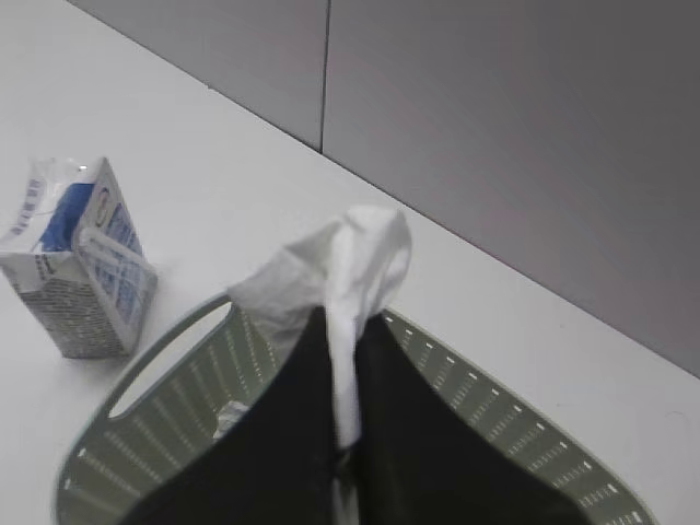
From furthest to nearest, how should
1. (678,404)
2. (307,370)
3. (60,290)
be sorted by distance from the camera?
(678,404), (60,290), (307,370)

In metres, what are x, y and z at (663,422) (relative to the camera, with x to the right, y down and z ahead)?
(0.180, 0.104, 0.313)

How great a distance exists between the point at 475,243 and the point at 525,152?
0.091m

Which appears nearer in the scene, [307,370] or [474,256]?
[307,370]

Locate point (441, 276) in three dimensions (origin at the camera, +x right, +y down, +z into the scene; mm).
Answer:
(62, 23, 373)

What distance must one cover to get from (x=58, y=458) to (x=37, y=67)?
0.358 meters

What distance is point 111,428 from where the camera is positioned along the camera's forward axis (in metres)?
0.212

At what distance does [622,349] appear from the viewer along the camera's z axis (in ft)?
1.134

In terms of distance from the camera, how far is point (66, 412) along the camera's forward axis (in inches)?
11.57

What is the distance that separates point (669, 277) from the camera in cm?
30.9

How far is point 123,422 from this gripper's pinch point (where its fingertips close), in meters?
0.141

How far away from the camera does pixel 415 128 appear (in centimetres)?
36.2

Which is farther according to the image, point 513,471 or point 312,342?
point 312,342

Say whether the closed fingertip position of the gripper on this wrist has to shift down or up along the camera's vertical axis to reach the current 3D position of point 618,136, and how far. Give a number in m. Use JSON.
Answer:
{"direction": "up", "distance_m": 0.080}

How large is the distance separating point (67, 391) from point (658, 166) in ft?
1.105

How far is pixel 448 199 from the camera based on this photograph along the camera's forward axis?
0.382 metres

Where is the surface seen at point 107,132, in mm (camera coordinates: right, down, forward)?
(-197, -88, 434)

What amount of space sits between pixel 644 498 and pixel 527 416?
114 mm

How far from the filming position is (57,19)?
0.528 metres

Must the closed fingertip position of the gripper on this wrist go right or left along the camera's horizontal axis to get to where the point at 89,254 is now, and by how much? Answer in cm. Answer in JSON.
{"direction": "left", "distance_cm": 12.3}

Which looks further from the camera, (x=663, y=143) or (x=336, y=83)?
(x=336, y=83)

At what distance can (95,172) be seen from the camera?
0.265 m

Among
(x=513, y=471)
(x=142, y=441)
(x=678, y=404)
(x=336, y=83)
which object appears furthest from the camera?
(x=336, y=83)

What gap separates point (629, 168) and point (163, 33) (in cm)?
40.0

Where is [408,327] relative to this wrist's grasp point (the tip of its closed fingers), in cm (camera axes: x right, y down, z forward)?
(2.7, 1.4, 12.7)

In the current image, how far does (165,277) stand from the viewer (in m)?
0.353

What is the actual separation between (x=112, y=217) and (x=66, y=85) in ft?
0.826
